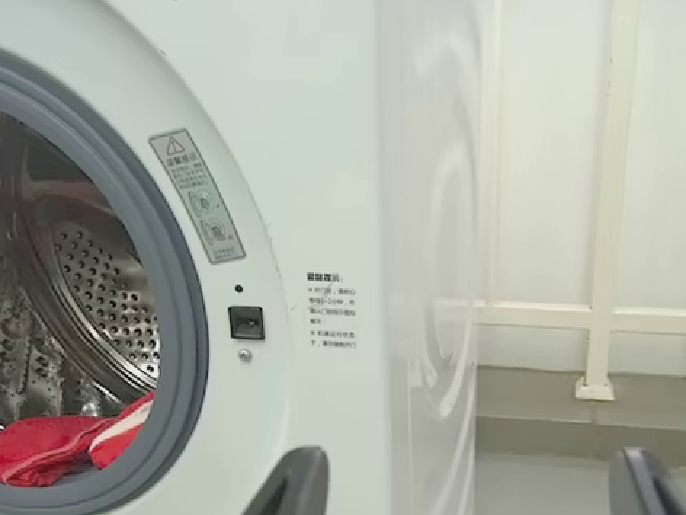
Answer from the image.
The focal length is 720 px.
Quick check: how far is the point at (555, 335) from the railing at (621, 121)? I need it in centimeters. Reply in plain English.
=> The vector from the point at (555, 335) to the railing at (621, 121) has a length of 40.9 cm.
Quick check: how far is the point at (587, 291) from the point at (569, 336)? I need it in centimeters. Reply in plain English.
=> The vector from the point at (587, 291) to the point at (569, 336) has a length of 10.7 cm.
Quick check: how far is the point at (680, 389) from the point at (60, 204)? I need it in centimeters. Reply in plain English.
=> The vector from the point at (680, 389) to the point at (60, 204) has a length of 103.7 cm.
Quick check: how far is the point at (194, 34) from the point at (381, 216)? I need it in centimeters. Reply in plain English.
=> The vector from the point at (194, 34) to the point at (381, 216) has a length of 13.8 cm.
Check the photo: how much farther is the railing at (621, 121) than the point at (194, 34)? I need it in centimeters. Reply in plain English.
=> The distance from the camera to the railing at (621, 121) minus the distance to the point at (194, 34) comes out to 65.4 cm.
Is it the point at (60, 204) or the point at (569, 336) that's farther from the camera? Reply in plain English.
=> In terms of distance to the camera, between the point at (60, 204) and the point at (569, 336) the larger belongs to the point at (569, 336).
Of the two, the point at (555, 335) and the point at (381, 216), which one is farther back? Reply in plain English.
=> When the point at (555, 335) and the point at (381, 216) are compared by camera distance, the farther is the point at (555, 335).
